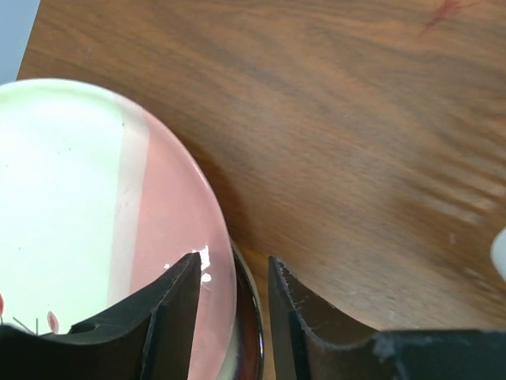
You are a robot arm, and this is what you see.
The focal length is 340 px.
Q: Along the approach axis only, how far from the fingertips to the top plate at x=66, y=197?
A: 42mm.
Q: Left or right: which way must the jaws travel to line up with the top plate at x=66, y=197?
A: Left.
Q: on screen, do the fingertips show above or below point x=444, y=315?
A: Above.
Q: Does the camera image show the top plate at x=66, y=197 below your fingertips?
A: No.
